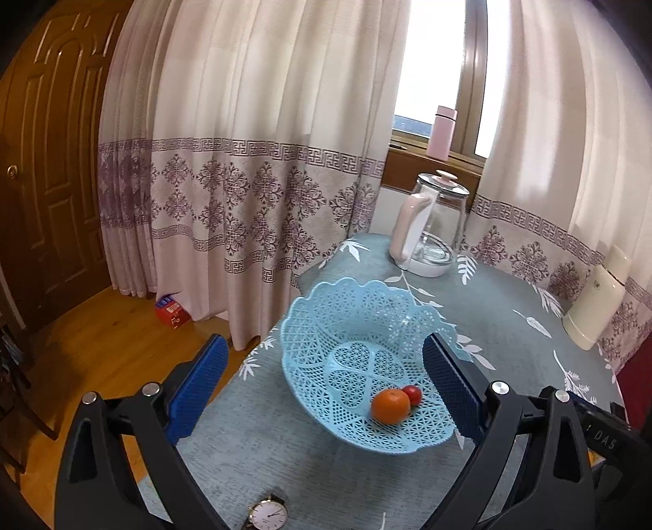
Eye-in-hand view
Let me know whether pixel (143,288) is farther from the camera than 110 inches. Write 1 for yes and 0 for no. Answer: 0
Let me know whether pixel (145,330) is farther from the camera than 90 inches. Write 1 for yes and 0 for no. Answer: 0
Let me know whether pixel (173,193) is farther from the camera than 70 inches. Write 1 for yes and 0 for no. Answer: 0
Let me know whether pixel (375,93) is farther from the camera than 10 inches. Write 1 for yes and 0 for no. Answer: 1
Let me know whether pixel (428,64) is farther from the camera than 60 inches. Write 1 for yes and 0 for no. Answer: 0
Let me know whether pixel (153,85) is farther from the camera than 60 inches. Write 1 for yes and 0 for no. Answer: 0
